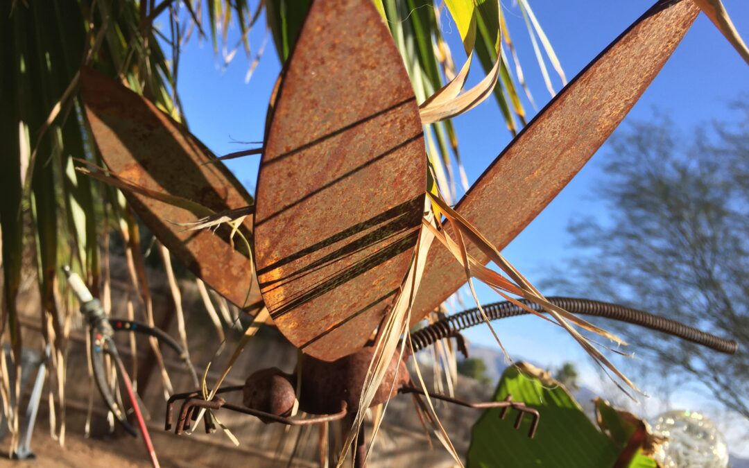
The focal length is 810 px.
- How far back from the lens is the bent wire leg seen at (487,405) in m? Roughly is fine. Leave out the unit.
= 0.61
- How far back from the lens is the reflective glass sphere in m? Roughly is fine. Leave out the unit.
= 1.11
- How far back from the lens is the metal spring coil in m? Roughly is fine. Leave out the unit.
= 0.66
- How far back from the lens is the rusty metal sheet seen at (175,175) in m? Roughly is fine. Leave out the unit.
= 0.58
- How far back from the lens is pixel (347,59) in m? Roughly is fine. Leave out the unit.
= 0.41
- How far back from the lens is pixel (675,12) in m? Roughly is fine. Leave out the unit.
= 0.50
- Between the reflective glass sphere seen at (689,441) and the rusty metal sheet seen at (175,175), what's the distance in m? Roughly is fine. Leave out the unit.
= 0.85
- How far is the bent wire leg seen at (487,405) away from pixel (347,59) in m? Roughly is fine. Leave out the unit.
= 0.31
